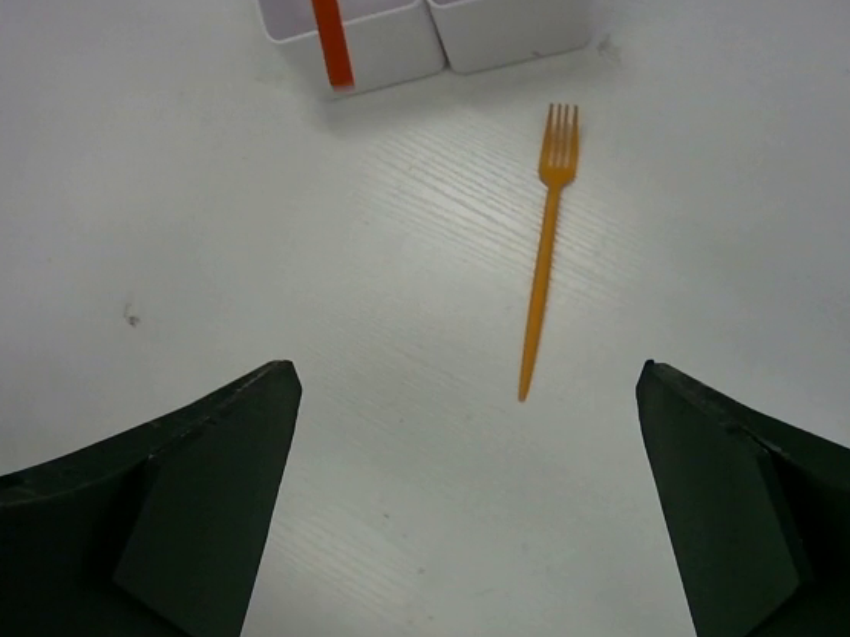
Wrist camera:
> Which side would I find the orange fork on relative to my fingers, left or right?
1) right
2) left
1
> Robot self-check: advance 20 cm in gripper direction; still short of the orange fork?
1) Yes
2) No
2
